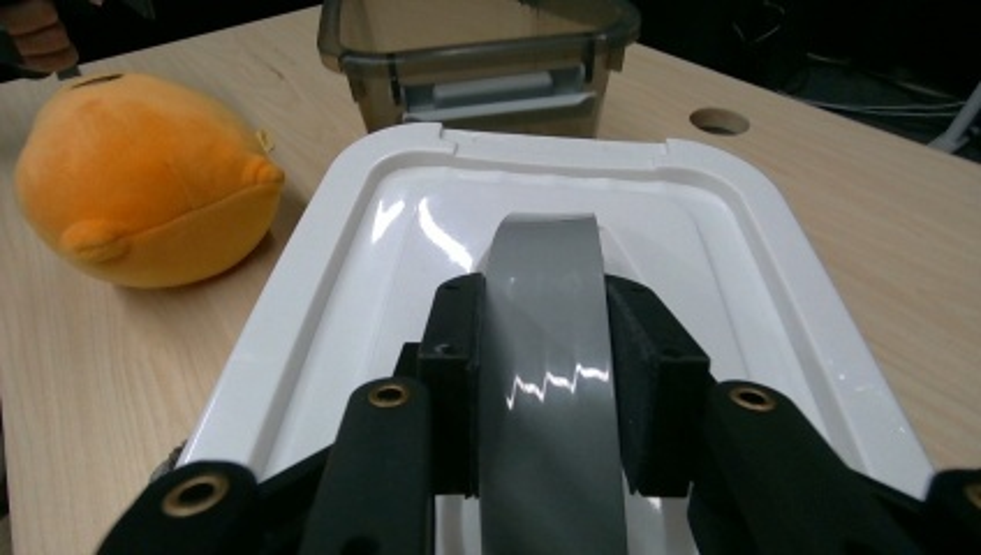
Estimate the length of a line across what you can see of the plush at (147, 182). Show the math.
Real size ≈ 11.6 cm
Endpoints: (111, 280), (183, 89)
Size in the image = √((183 - 111)² + (280 - 89)²) = 204 px
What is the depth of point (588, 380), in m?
0.083
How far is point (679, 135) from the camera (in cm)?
41.7
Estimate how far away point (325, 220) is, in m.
0.163
